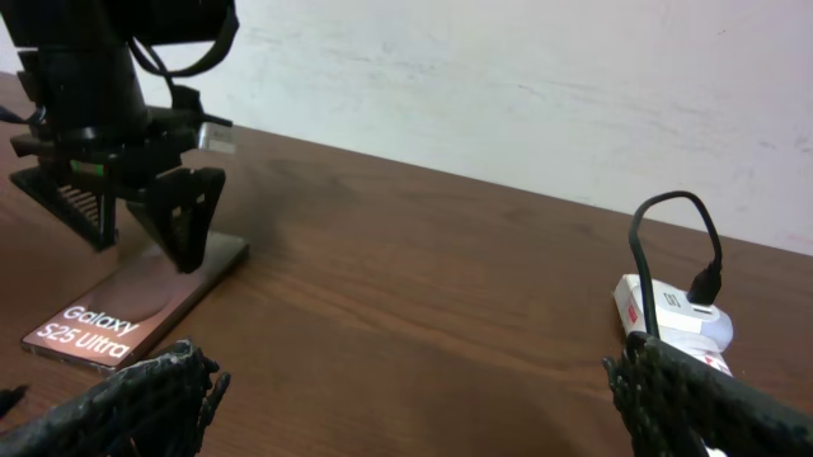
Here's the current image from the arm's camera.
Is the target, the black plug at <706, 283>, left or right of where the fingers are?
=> Right
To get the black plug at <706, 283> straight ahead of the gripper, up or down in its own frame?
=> Down
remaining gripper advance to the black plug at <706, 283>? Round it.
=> Approx. 0.19 m
